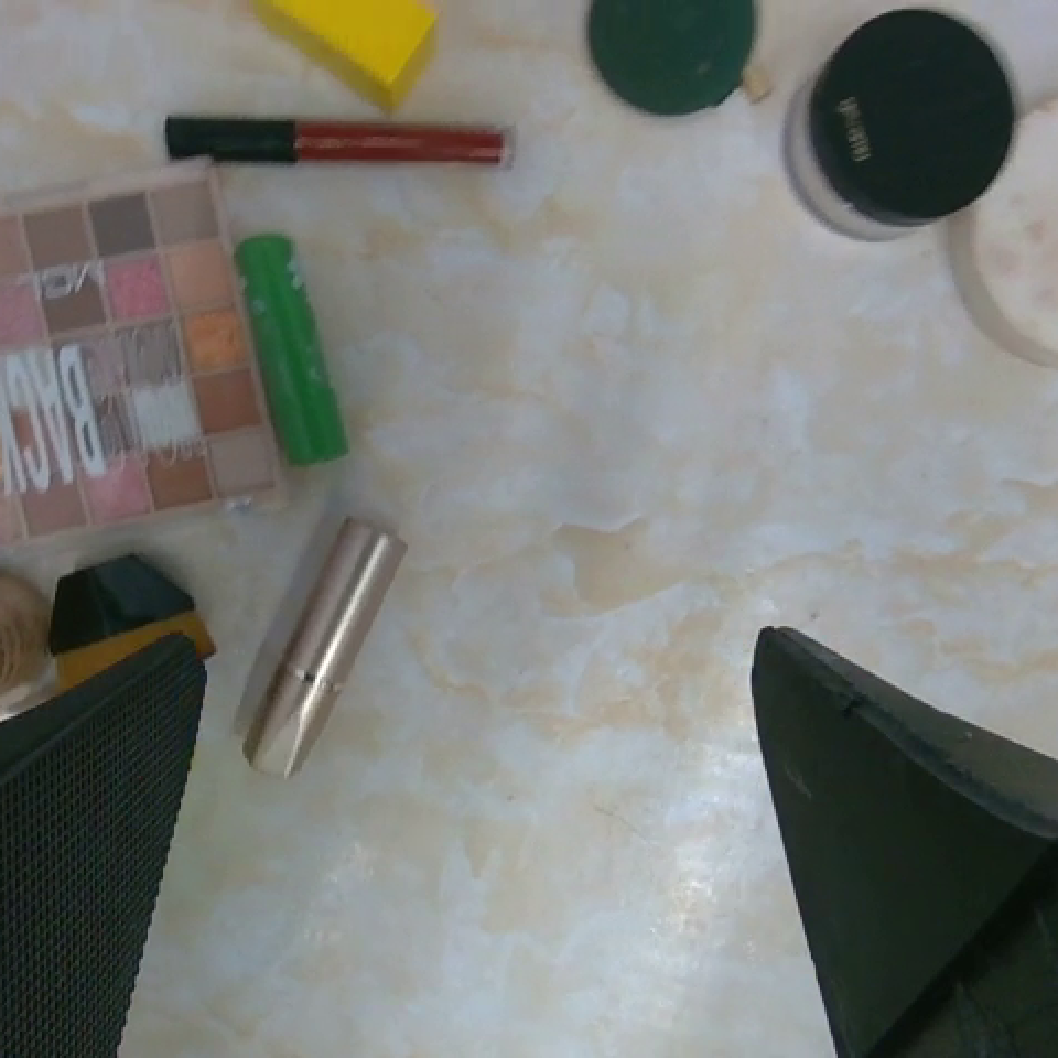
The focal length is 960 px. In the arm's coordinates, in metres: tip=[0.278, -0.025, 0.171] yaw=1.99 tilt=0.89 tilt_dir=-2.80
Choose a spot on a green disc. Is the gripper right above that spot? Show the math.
Green disc: at (671, 45)
Where the gripper would land: (430, 598)
Error right in the image: about 0.073 m
Error up in the image: about 0.170 m
Image right, in the arm's axes = (cos(yaw), sin(yaw)) = (cos(1.99), sin(1.99)) = (-0.407, 0.913)
Image up, in the arm's axes = (-sin(yaw), cos(yaw)) = (-0.913, -0.407)
Move = error right * image right + error up * image up = 0.073 * (-0.407, 0.913) + 0.170 * (-0.913, -0.407) = (-0.185, -0.003) m
New position = tip + move = (0.278, -0.025) + (-0.185, -0.003) = (0.093, -0.028) m
Distance to move = sqrt((-0.185)^2 + (-0.003)^2) = 0.185 m
Lined up (within 0.02 m)? 0.185 >= 0.02, so no
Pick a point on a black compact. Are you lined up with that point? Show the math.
Black compact: at (898, 131)
Where the gripper would land: (430, 598)
Error right in the image: about 0.135 m
Error up in the image: about 0.139 m
Image right, in the arm's axes = (cos(yaw), sin(yaw)) = (cos(1.99), sin(1.99)) = (-0.407, 0.913)
Image up, in the arm's axes = (-sin(yaw), cos(yaw)) = (-0.913, -0.407)
Move = error right * image right + error up * image up = 0.135 * (-0.407, 0.913) + 0.139 * (-0.913, -0.407) = (-0.182, 0.067) m
New position = tip + move = (0.278, -0.025) + (-0.182, 0.067) = (0.096, 0.042) m
Distance to move = sqrt((-0.182)^2 + 0.067^2) = 0.194 m
Lined up (within 0.02 m)? 0.194 >= 0.02, so no
